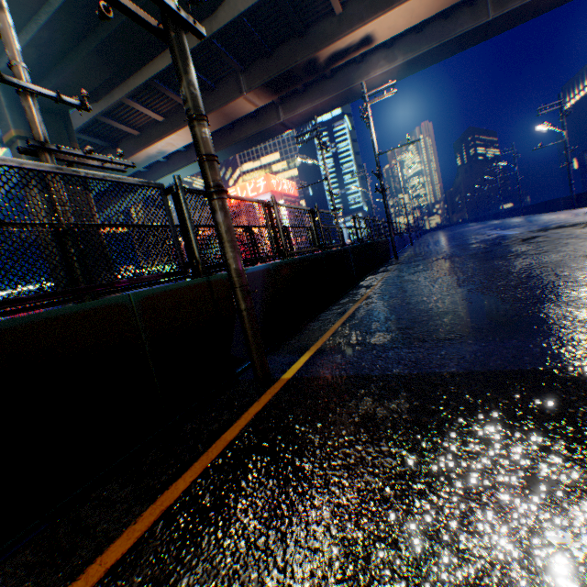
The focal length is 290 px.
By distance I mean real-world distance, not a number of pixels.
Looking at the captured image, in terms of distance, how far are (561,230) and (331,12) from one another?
16.3m

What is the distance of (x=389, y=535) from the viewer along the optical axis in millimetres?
1326

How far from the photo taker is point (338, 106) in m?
23.8

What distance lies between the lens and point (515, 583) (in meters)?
1.05

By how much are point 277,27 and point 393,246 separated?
14.0m

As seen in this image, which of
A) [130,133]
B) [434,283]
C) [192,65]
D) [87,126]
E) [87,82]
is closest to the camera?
[192,65]

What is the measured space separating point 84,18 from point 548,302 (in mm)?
19091

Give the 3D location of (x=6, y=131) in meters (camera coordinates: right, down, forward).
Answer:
(-15.49, -8.75, 15.86)

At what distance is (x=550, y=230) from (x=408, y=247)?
16.6 metres

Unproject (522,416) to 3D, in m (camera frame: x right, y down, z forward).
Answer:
(1.46, 0.79, 1.88)

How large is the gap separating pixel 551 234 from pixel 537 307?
35.0 feet

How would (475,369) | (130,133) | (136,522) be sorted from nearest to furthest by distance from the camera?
1. (136,522)
2. (475,369)
3. (130,133)

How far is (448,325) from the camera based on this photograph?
3.91m

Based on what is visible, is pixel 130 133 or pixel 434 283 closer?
pixel 434 283

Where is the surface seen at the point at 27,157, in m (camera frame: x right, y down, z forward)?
(-14.43, -7.37, 15.89)

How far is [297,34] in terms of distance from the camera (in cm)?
1683

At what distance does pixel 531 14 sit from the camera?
17.9 metres

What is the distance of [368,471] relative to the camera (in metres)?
1.72

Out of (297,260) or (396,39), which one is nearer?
(297,260)

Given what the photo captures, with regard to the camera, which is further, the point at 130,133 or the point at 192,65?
the point at 130,133

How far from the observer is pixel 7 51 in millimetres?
4613

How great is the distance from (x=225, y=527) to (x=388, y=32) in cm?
2265

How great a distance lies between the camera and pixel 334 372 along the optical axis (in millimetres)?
3240
